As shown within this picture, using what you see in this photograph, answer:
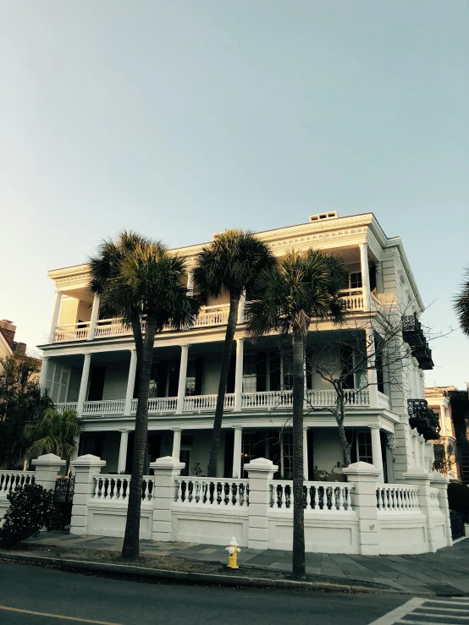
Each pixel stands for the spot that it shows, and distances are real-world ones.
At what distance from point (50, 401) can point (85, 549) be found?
1389 cm

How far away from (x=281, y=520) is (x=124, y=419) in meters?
13.9

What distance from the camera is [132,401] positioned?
25.5 meters

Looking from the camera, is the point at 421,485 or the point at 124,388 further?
the point at 124,388

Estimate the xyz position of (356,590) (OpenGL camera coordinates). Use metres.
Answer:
(2.26, -5.14, -9.30)

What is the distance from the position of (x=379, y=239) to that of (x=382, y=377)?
653 cm

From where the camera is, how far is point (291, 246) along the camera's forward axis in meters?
23.7

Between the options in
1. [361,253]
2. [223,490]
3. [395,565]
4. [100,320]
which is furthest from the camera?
[100,320]

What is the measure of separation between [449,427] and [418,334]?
95.5 ft

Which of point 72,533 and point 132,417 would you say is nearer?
point 72,533

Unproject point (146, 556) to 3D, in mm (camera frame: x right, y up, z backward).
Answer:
(-2030, -5650, -11680)

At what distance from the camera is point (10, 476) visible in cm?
1709

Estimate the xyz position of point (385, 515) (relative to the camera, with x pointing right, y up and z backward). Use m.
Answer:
(4.03, -5.42, -13.45)

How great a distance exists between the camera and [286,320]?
42.6ft

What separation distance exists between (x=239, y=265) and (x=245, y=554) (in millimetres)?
9669

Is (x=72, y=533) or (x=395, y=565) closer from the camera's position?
(x=395, y=565)

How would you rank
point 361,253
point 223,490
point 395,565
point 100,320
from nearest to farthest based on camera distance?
1. point 395,565
2. point 223,490
3. point 361,253
4. point 100,320

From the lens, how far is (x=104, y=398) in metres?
29.0

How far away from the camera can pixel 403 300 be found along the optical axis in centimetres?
2669

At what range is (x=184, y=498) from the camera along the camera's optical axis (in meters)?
14.6

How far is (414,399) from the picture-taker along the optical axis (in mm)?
24625

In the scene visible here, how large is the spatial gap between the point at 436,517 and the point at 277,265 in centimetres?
970

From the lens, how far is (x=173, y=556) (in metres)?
11.7
